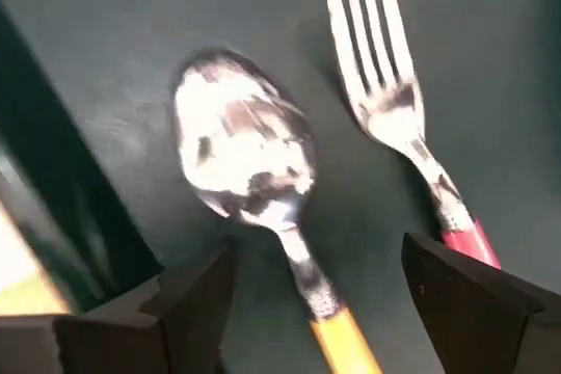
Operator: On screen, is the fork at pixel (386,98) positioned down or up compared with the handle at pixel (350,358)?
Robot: up
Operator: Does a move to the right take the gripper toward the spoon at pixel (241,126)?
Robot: No
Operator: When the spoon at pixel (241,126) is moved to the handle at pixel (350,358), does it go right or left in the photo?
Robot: right
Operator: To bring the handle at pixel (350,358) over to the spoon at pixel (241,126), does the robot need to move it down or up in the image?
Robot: up
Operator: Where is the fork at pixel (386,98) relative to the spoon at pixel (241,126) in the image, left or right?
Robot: right
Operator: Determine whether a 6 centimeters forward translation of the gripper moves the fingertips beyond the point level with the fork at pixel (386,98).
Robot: Yes
